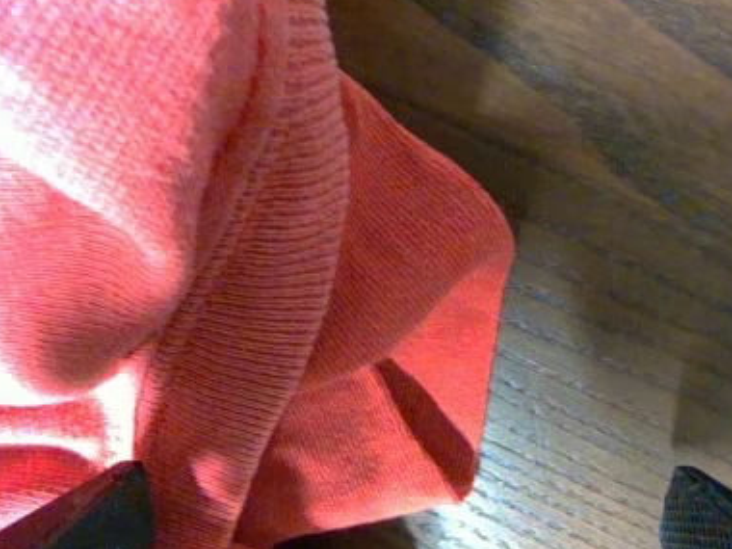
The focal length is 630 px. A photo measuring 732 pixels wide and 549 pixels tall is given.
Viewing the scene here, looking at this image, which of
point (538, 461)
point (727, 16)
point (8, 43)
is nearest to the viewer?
point (8, 43)

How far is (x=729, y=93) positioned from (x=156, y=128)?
79mm

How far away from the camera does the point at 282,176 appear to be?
8.3cm

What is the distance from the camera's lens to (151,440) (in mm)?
94

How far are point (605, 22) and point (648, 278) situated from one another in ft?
0.129

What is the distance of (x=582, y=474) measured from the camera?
10.6 cm

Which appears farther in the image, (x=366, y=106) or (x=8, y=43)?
(x=366, y=106)

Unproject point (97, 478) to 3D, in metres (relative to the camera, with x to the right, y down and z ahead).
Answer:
(-0.037, 0.028, 0.088)

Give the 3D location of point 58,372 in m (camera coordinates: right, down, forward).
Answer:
(-0.041, 0.013, 0.086)

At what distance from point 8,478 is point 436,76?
0.094 m

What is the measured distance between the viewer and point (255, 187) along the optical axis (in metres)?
0.083

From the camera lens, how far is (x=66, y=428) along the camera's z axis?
10.2 cm

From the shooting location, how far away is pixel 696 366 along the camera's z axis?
9.8 centimetres

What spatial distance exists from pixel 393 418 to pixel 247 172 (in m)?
0.048

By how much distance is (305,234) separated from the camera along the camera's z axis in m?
0.085

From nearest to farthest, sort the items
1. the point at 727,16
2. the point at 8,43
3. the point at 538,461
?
the point at 8,43 < the point at 727,16 < the point at 538,461

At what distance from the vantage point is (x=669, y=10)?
3.45 inches

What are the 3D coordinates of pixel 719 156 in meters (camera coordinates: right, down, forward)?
(0.053, -0.018, 0.090)

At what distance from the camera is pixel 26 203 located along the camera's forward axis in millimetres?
80

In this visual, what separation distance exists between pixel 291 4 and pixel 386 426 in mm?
66

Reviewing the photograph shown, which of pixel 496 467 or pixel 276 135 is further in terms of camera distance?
pixel 496 467

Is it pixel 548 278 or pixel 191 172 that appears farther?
pixel 548 278
